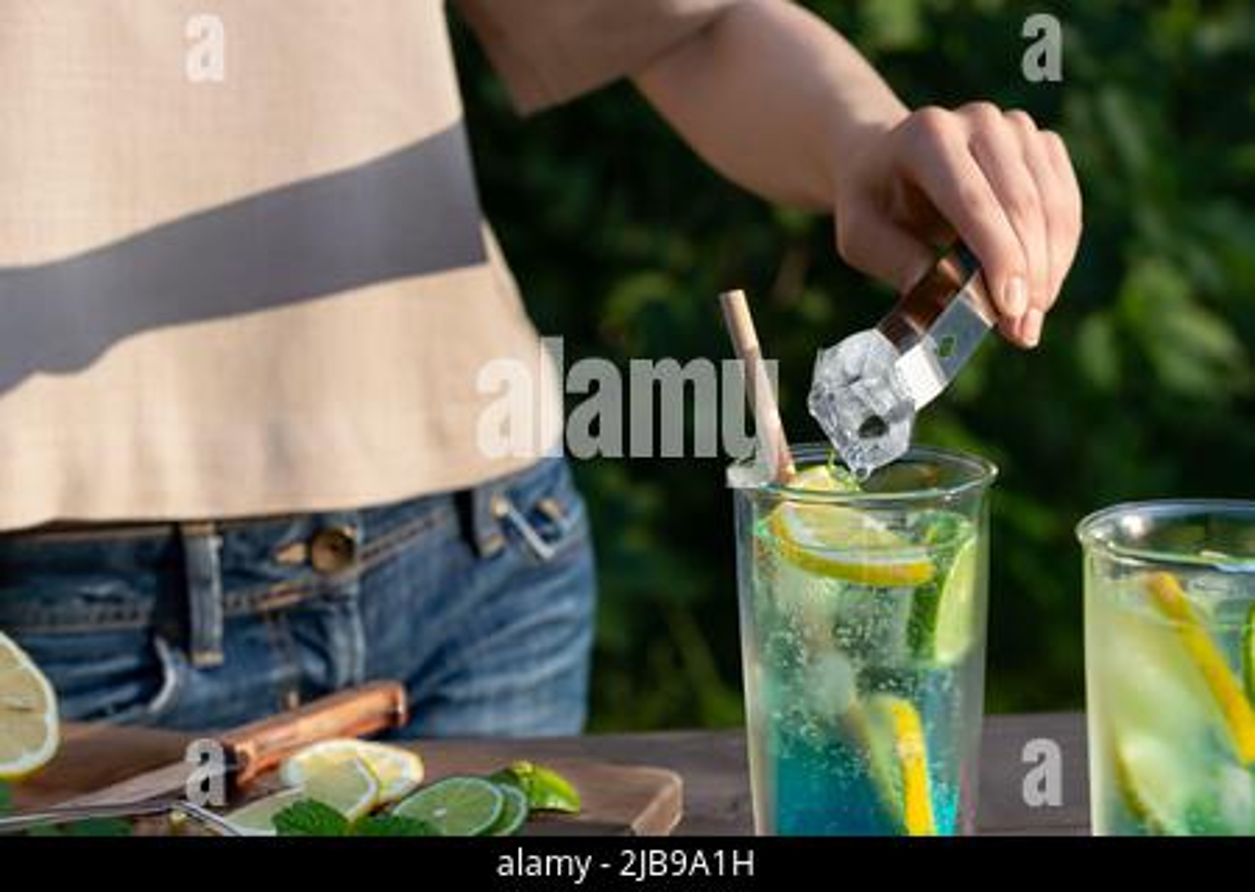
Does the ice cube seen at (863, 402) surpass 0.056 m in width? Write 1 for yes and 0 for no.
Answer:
0
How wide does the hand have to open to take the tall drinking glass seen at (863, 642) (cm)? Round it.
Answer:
8 cm
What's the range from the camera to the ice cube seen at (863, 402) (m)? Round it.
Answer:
1.16 m
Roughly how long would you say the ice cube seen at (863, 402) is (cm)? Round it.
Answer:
5 cm
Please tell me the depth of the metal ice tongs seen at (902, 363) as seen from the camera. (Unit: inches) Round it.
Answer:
46 in
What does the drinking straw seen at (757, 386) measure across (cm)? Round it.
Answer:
1 cm
